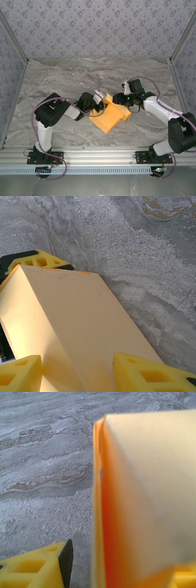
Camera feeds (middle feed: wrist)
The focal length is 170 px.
Aligning the fingers with the box seen at (x=66, y=319), as seen in the wrist camera, takes a vertical move of 0.6 inches up.
